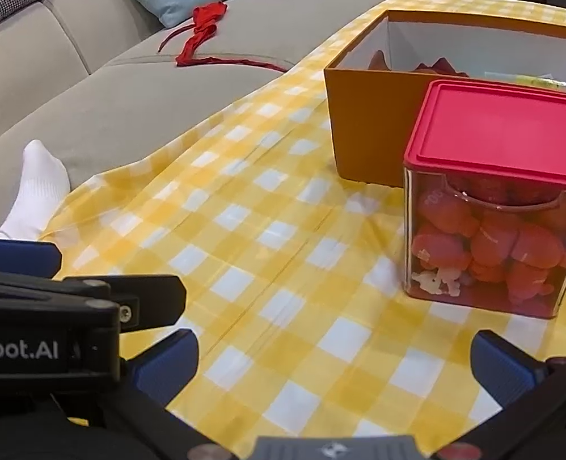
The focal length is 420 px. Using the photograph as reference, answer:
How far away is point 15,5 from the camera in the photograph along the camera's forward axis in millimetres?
855

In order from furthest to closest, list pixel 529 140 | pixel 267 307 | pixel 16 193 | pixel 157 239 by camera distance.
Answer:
pixel 16 193
pixel 157 239
pixel 267 307
pixel 529 140

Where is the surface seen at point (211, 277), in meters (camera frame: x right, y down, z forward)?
(-0.061, 0.040, 0.355)

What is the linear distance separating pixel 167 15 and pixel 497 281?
3.762 ft

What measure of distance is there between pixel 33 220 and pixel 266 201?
279mm

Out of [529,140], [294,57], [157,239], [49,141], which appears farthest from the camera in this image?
[294,57]

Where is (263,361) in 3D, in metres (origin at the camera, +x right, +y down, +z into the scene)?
(-0.015, 0.090, 0.284)

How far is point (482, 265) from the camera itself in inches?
9.95

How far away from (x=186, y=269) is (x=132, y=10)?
1.063 m

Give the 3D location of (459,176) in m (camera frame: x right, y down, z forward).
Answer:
(0.094, -0.029, 0.213)

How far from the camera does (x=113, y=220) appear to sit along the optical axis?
446 mm

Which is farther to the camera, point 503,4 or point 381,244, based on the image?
point 503,4

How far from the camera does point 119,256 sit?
394mm

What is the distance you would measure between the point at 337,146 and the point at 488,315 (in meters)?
0.207

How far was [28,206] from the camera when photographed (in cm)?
45.0

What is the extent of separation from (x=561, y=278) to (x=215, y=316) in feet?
0.822

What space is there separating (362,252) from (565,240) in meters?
0.164

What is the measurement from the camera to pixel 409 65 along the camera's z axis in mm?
502

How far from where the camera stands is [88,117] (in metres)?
0.704

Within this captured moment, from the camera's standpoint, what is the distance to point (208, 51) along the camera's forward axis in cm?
81.9

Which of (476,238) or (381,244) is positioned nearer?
(476,238)

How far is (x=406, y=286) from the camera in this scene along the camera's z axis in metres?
0.297

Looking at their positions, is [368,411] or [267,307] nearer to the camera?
[368,411]
